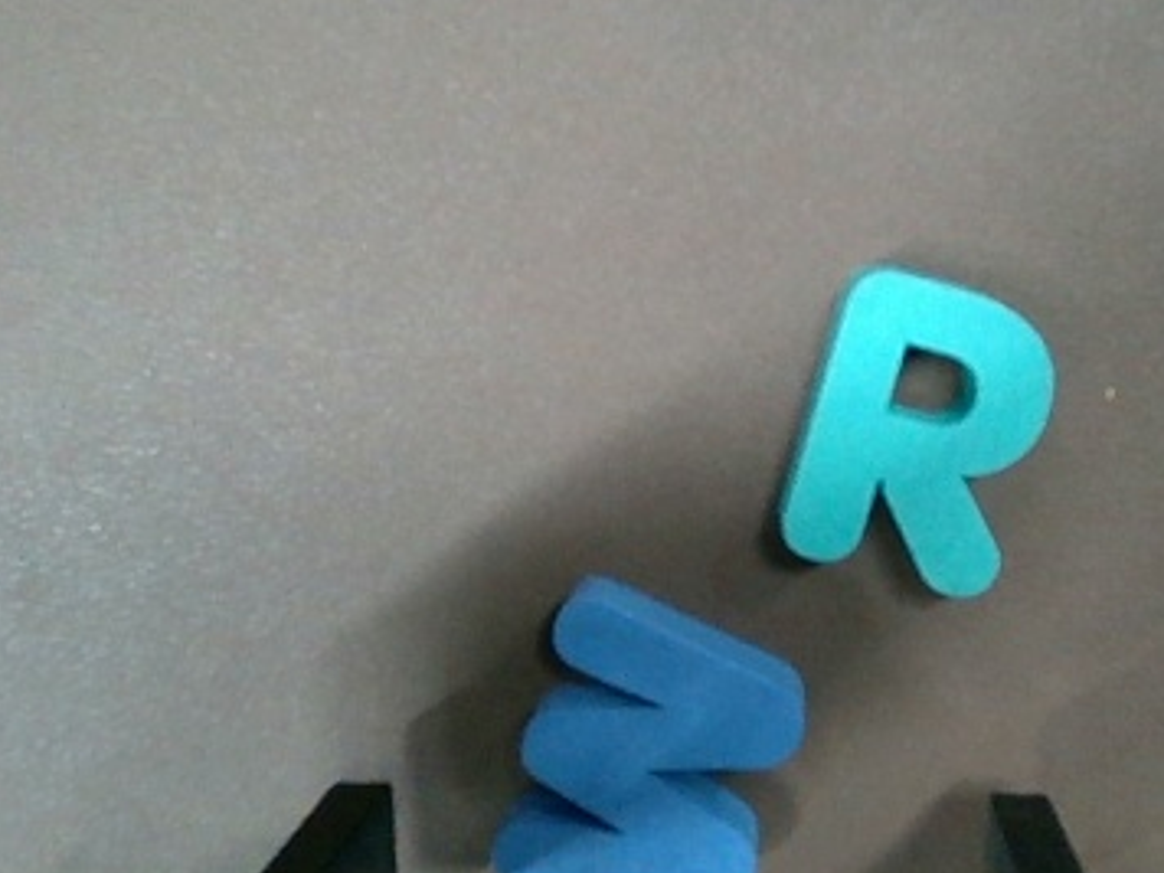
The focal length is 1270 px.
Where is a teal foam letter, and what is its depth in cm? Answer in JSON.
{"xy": [871, 446], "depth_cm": 14.2}
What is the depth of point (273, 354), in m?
0.147
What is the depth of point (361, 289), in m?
0.145
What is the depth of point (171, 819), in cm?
15.8
